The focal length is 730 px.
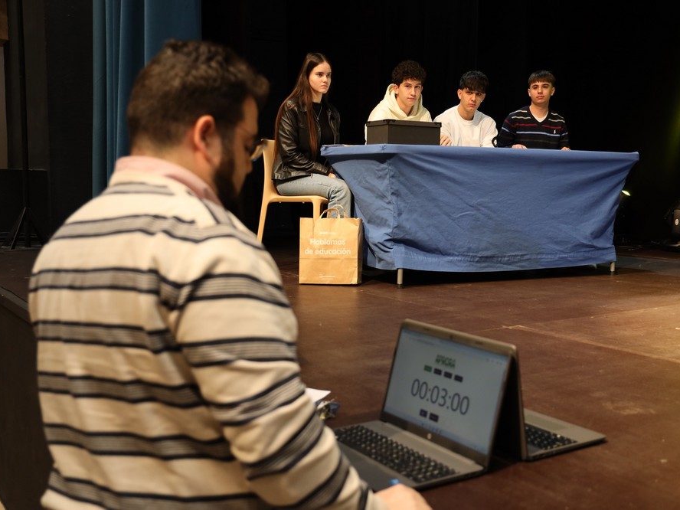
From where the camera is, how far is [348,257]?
11.3 ft

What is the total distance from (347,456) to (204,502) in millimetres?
532

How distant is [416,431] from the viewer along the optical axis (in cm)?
130

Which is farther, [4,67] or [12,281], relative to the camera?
[4,67]

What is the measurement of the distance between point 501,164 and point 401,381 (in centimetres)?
240

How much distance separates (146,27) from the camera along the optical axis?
244 centimetres

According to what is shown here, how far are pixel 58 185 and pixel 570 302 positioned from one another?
117 inches

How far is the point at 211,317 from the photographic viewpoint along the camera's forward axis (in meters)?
0.66

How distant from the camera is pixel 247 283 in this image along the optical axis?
26.5 inches

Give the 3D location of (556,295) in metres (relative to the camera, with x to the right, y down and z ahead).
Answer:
(0.97, 0.18, 3.27)

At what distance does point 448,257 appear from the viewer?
11.5 ft

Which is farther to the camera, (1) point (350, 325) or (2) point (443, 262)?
(2) point (443, 262)

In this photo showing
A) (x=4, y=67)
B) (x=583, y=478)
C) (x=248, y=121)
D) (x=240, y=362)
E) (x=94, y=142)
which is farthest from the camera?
(x=4, y=67)

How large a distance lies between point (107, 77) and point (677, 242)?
4.49m

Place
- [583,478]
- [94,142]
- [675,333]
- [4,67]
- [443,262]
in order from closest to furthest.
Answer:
[583,478] → [675,333] → [94,142] → [443,262] → [4,67]

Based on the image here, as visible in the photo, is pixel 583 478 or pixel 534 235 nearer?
pixel 583 478

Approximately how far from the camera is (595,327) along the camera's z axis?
8.48ft

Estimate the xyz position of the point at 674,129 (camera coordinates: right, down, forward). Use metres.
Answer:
(2.88, -1.09, 6.28)

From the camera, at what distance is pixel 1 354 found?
94.2 inches

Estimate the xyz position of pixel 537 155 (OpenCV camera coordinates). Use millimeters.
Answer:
(981, -495, 3620)

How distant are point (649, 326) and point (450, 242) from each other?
1.11 m

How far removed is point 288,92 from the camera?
273 inches

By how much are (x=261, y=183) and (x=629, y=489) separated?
18.5 ft
